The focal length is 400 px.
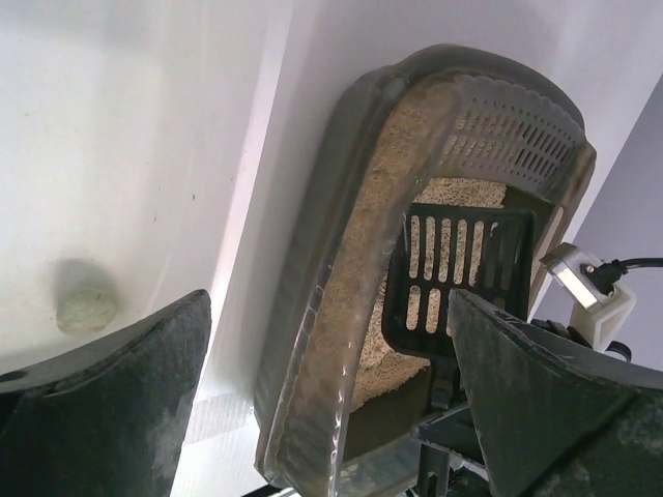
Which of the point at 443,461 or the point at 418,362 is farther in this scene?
the point at 418,362

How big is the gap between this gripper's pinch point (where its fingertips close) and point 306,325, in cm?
10.5

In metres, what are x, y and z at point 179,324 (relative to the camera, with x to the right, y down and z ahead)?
(-0.046, 0.022, 0.119)

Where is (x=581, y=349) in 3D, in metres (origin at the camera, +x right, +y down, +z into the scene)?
(0.056, 0.023, 0.090)

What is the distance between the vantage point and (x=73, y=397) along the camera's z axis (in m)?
0.07

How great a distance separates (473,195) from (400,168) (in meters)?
0.18

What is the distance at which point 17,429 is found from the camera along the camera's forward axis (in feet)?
0.19

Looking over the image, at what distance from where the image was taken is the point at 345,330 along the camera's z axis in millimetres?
239

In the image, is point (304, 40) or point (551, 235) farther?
point (551, 235)

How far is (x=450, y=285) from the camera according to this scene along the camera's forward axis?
30.2 centimetres

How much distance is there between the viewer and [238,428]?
1.179 feet

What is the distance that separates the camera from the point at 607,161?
54.9 centimetres

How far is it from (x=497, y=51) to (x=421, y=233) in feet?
0.54

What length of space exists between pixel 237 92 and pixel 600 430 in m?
0.21

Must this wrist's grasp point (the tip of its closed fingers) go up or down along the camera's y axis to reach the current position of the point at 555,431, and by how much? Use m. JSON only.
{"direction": "down", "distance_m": 0.017}

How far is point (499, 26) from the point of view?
1.028ft

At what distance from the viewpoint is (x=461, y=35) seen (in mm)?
295

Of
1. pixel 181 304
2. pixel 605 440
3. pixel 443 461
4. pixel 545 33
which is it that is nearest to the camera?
pixel 605 440

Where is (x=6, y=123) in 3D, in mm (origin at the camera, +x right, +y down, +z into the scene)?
(-138, -53, 168)

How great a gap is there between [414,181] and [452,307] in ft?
0.29

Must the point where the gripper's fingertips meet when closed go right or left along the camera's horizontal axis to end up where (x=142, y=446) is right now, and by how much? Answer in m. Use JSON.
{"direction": "left", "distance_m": 0.044}

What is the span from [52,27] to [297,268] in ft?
0.55

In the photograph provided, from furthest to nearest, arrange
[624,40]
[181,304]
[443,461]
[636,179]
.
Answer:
[636,179], [624,40], [443,461], [181,304]

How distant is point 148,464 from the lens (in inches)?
3.90

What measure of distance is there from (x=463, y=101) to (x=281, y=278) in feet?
0.56

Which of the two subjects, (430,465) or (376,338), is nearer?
(430,465)

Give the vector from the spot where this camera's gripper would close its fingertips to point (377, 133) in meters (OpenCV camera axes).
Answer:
(0.025, -0.079, 0.060)
